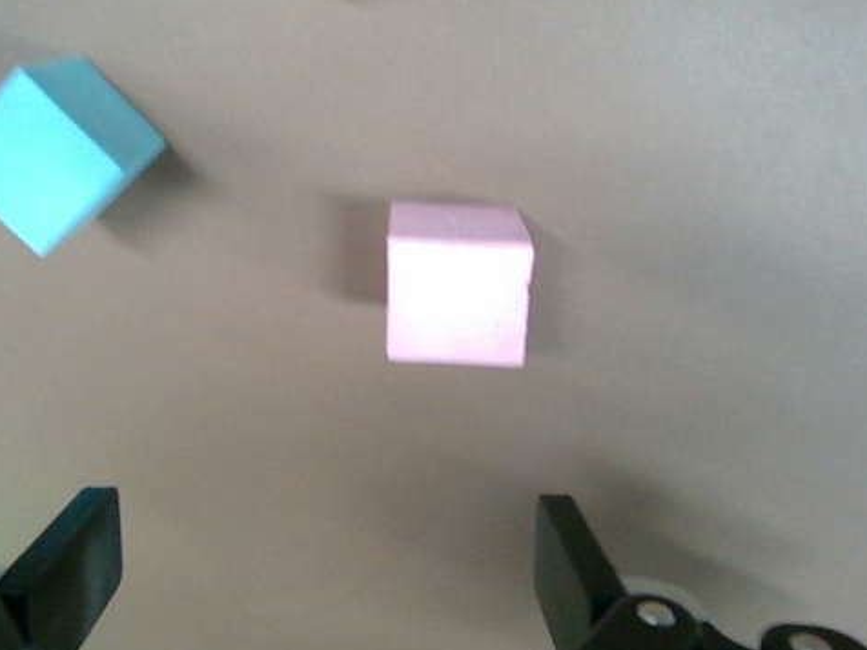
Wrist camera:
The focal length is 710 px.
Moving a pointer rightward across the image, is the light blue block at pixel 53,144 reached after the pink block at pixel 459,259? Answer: no
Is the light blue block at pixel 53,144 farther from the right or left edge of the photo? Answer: right
